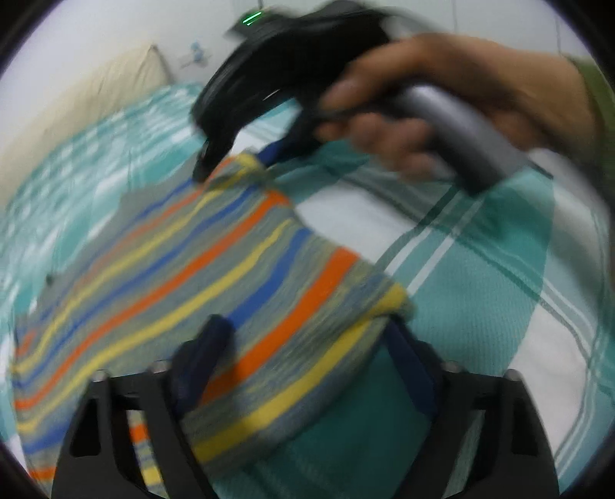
In this image, the depth of the surface at (141, 229) is roughly 18.0 centimetres.
The camera is separated from the surface at (324, 212) by 16.1 centimetres.
Relative to the camera, the surface at (433, 212) is deeper than the surface at (387, 109) by 4.3 centimetres.
